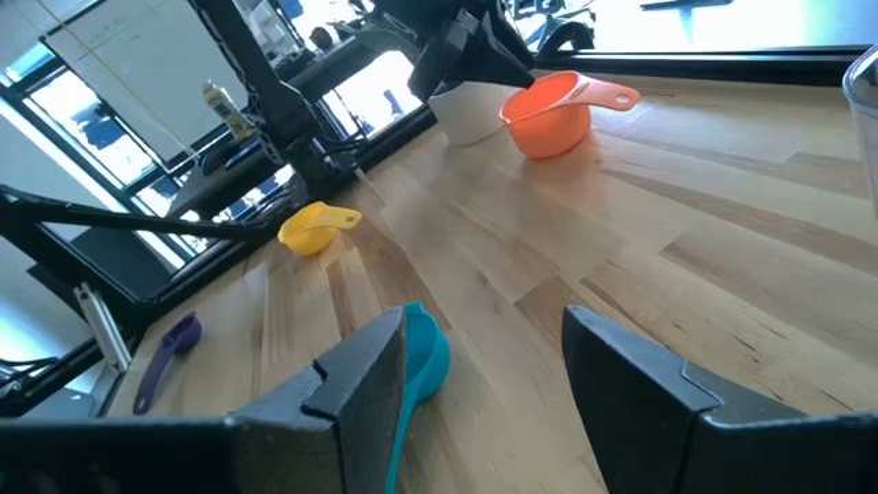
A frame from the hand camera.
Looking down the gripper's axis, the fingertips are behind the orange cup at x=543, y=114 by 331 mm.
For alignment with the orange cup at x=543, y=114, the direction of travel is right.
